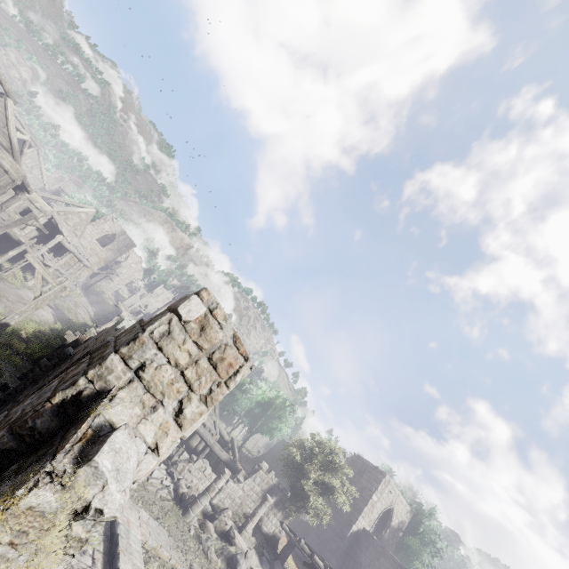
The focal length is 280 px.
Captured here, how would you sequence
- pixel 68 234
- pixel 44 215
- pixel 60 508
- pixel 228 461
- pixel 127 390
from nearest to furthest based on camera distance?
pixel 60 508
pixel 127 390
pixel 228 461
pixel 44 215
pixel 68 234

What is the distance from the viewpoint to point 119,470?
7.90ft

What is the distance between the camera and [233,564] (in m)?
13.5

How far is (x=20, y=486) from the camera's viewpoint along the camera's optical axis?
2.09 meters

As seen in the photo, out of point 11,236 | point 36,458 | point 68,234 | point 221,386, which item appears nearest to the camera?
point 36,458

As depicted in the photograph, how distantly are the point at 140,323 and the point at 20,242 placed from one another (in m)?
26.8

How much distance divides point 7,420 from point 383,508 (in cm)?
3213

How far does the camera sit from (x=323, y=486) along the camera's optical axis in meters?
20.4

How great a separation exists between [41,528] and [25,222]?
76.7ft

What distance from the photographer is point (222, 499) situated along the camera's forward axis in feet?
59.2

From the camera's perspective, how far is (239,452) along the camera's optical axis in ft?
110

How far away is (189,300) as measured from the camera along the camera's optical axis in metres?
3.48

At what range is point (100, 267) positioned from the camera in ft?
145

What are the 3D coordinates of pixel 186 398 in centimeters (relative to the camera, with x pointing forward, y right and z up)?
(346, -119, -139)

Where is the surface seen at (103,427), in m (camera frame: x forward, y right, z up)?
(2.70, -1.72, -1.36)

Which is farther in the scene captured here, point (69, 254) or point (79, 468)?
point (69, 254)

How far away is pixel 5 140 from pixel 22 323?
11.9 meters

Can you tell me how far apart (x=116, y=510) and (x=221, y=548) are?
16393 mm

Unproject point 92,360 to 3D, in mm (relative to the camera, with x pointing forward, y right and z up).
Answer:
(3490, -2361, -933)

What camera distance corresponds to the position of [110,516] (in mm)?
2309

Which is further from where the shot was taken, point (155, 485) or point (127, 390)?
point (155, 485)

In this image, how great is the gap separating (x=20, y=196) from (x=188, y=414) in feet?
84.4

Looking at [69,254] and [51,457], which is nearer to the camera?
[51,457]
